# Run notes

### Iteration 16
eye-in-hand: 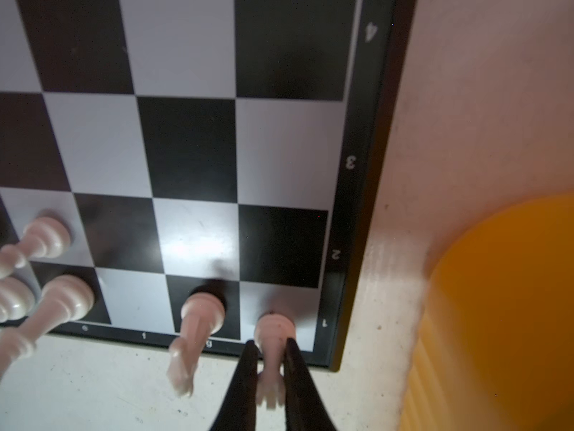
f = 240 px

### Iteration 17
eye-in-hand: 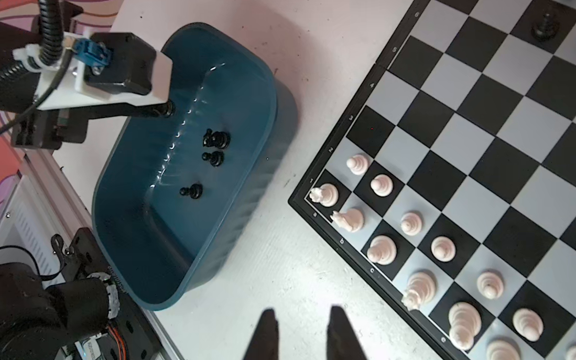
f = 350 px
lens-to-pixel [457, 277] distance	25.9 centimeters
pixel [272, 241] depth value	35.9 centimeters
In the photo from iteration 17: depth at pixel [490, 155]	24.8 centimeters
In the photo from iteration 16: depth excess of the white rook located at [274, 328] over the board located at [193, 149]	2.0 centimeters
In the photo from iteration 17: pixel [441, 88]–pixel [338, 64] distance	10.2 centimeters
